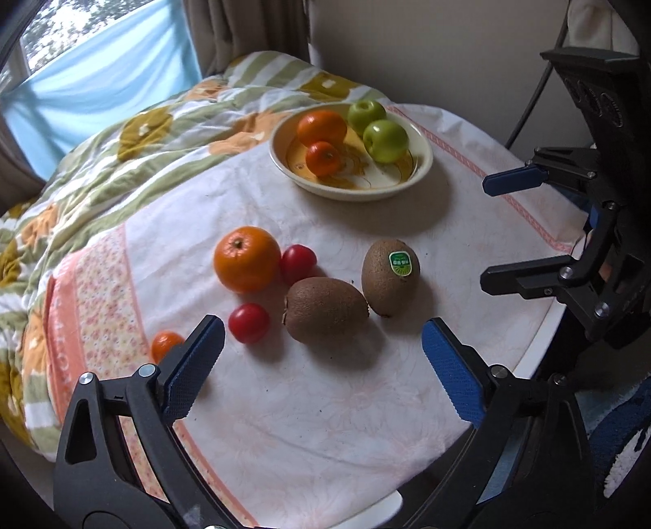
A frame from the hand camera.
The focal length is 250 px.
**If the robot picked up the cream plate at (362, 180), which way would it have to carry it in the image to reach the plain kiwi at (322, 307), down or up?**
down

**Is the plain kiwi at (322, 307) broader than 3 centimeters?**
yes

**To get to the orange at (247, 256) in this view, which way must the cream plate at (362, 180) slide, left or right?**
left

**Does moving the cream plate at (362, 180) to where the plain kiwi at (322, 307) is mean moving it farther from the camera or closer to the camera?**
closer

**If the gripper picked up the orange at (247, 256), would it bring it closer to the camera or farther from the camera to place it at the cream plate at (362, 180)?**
farther

